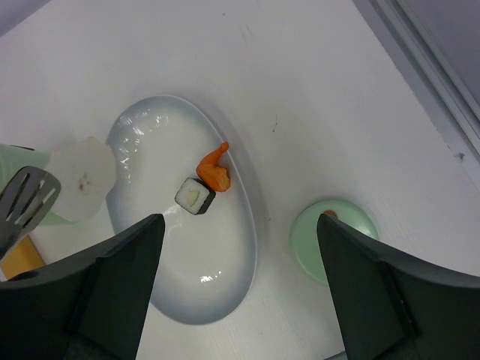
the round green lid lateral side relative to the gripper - Right.
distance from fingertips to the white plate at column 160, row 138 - 31.2 centimetres.
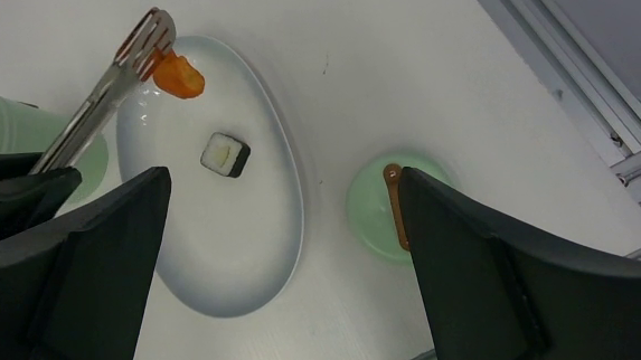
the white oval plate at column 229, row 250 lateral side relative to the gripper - Left.
